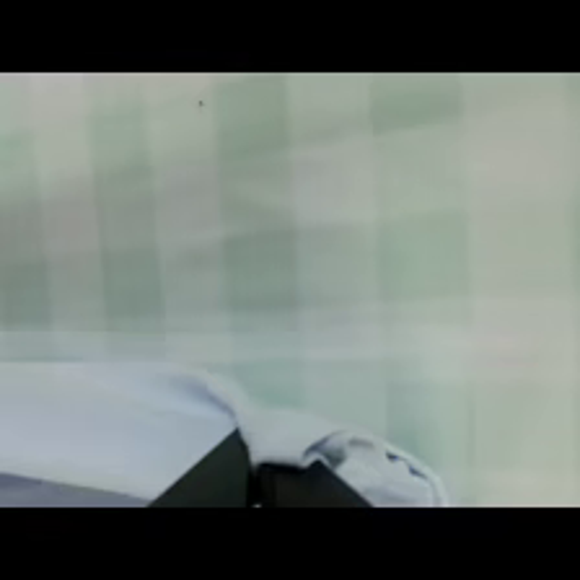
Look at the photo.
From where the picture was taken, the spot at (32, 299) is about 15 inches away.
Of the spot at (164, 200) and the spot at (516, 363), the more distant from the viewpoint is the spot at (164, 200).
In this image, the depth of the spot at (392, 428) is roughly 11 inches.
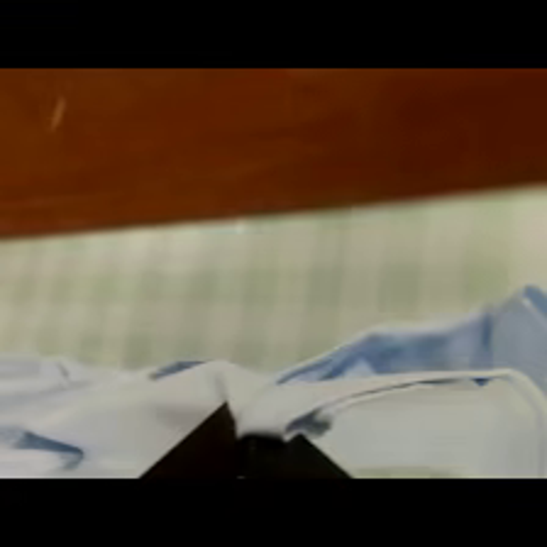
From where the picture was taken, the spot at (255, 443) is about 7 inches away.
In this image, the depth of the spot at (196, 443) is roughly 6 inches.
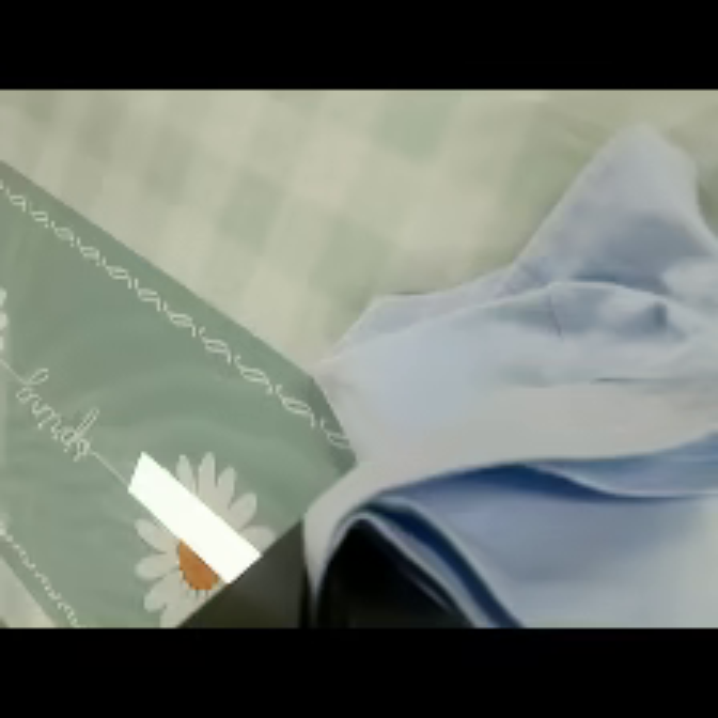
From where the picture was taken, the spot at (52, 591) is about 21 inches away.
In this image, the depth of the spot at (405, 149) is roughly 14 inches.
